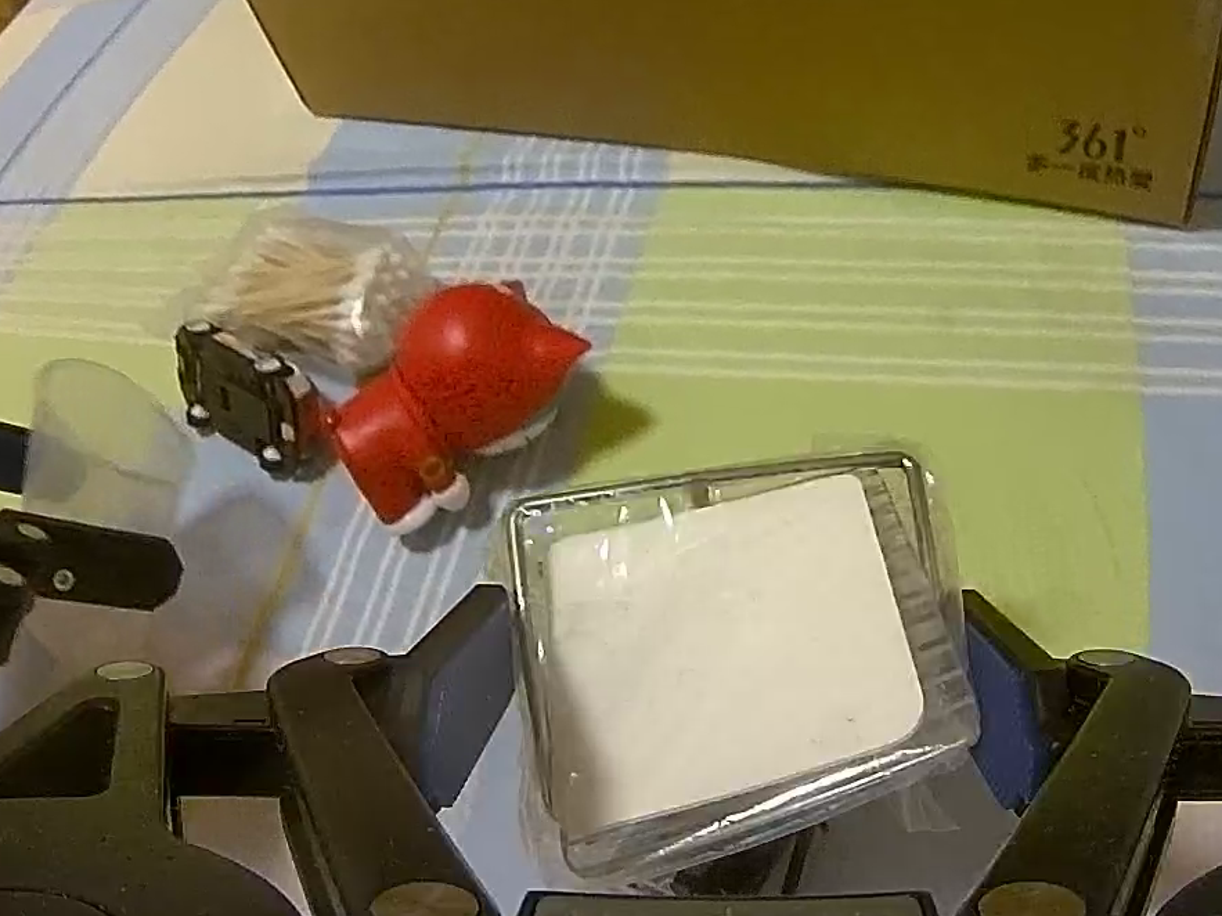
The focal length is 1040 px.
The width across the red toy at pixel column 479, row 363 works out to 3.8 cm.
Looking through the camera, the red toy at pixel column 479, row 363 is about 24.5 cm away.
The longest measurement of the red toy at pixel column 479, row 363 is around 6.5 cm.
